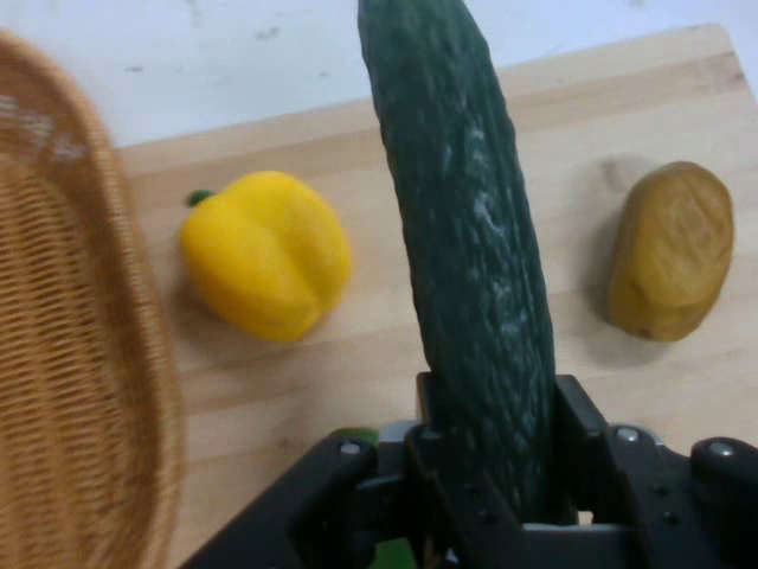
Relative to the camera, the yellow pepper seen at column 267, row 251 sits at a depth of 32.5 centimetres.
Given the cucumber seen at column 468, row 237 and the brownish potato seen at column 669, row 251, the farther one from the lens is the brownish potato.
